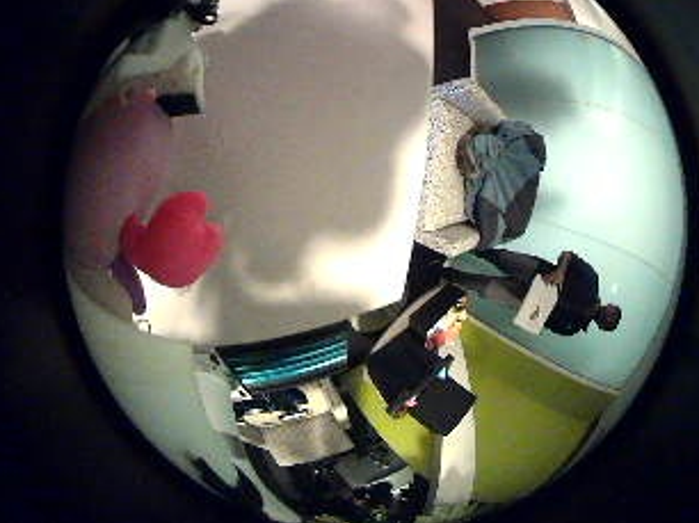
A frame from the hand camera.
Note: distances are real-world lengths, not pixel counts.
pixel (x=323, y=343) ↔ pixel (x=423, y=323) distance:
71.3 cm.
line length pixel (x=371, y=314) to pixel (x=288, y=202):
146.2 cm.
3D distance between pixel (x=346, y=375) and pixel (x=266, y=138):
208.8 cm.
